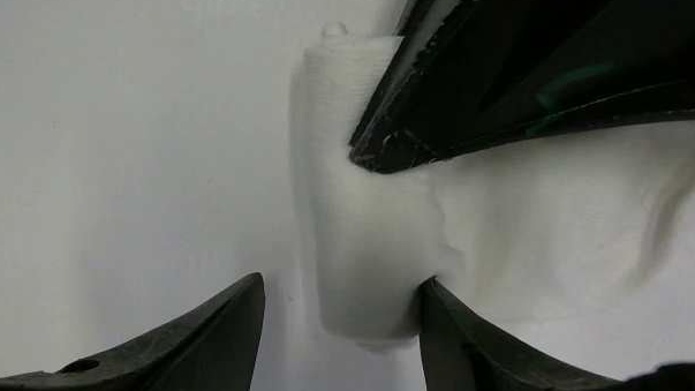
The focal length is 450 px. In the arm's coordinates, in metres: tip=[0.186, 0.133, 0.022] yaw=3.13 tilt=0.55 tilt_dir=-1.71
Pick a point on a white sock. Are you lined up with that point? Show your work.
White sock: at (362, 233)
Going straight down, the gripper lands at: (338, 282)
Gap right in the image ≈ 0.008 m
Gap up in the image ≈ 0.017 m
Image right, in the arm's axes = (cos(yaw), sin(yaw)) = (cos(3.13), sin(3.13)) = (-1.000, 0.012)
Image up, in the arm's axes = (-sin(yaw), cos(yaw)) = (-0.012, -1.000)
Move = gap right × image right + gap up × image up = 0.008 × (-1.000, 0.012) + 0.017 × (-0.012, -1.000) = (-0.008, -0.017) m
Goal = tip + move = (0.186, 0.133) + (-0.008, -0.017) = (0.178, 0.116) m
Distance to move = √((-0.008)² + (-0.017)²) = 0.019 m
Lined up (within 0.02 m)? 0.019 < 0.02, so yes
